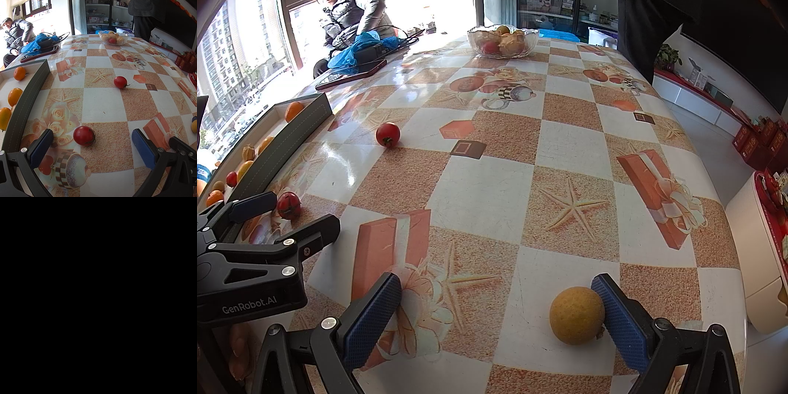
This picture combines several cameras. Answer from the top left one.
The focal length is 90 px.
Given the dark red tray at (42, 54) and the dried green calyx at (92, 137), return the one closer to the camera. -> dried green calyx
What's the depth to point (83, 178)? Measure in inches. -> 2.9
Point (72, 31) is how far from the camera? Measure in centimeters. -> 112.8
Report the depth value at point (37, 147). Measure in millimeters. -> 63
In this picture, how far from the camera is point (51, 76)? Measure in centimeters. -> 18.3
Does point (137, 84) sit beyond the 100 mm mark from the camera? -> yep
